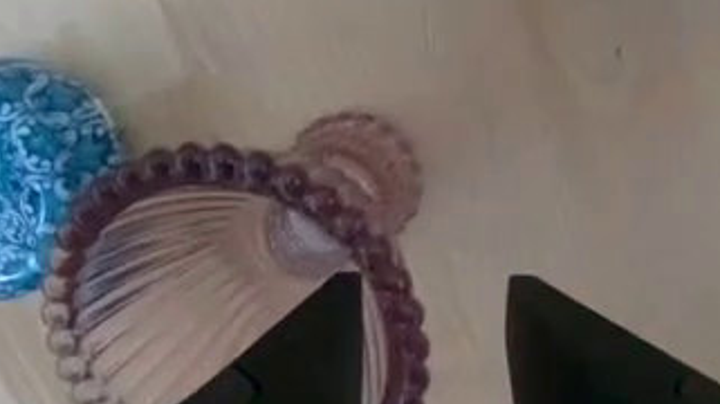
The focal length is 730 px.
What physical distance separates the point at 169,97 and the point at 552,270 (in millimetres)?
110

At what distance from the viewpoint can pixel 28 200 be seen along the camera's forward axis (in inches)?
6.93

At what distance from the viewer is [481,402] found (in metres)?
0.202

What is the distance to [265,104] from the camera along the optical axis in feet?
0.619

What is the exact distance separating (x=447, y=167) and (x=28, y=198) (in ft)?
0.335

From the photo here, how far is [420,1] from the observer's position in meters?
0.171

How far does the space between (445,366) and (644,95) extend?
0.291 ft

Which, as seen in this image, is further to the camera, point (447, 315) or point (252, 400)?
point (447, 315)

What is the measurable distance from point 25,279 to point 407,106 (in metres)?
0.105

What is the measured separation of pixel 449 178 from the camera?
0.183 meters

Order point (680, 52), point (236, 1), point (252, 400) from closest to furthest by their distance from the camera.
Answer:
point (252, 400) < point (680, 52) < point (236, 1)

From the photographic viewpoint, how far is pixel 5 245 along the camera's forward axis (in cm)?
18.1

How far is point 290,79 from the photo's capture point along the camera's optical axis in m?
0.185

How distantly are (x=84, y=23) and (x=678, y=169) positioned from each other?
15.6cm

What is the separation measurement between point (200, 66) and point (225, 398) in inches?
5.36

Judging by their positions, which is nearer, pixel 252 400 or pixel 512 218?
pixel 252 400

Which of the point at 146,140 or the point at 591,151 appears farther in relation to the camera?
the point at 146,140

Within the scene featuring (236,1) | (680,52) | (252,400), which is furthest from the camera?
(236,1)

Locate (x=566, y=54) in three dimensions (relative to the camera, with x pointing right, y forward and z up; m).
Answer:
(0.048, 0.167, 0.034)

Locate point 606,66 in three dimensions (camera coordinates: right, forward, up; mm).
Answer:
(57, 166, 31)

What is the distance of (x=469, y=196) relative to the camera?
18.3cm

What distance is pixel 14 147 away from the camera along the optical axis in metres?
0.173

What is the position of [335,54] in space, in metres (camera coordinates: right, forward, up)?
(-0.006, 0.180, 0.037)
